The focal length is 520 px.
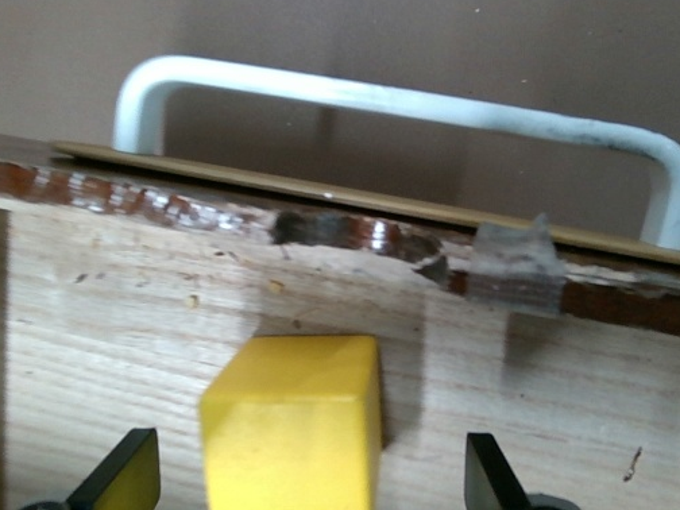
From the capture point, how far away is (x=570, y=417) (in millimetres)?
187

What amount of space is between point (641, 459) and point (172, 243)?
7.50 inches

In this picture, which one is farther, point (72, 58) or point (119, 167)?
point (72, 58)

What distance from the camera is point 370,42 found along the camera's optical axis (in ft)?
0.918

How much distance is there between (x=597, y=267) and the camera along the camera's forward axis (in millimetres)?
113

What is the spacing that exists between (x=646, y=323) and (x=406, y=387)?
0.101 meters

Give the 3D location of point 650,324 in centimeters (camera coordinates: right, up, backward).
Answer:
(6.7, -1.5, -11.0)

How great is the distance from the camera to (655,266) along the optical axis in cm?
12.6

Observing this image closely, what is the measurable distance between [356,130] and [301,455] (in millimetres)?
192

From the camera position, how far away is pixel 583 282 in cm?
11.0

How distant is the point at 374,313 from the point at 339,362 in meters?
0.028

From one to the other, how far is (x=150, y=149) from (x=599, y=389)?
6.86 inches

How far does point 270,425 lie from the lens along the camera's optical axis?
0.490ft

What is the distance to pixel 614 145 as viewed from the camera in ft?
0.444

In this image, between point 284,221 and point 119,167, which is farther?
point 119,167

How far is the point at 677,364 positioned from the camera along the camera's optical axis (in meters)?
0.177

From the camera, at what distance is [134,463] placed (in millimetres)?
134

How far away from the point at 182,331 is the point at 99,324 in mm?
35

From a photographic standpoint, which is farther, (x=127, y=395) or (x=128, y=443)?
(x=127, y=395)

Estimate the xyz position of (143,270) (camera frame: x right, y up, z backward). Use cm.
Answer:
(-7.5, -0.6, -20.0)

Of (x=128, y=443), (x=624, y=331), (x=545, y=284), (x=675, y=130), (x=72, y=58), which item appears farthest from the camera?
(x=72, y=58)

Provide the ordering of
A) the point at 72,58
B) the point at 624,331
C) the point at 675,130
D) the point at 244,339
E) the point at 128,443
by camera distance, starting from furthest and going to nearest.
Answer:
the point at 72,58, the point at 675,130, the point at 244,339, the point at 624,331, the point at 128,443

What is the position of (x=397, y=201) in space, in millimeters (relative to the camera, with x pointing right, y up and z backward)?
(15, 14, -140)
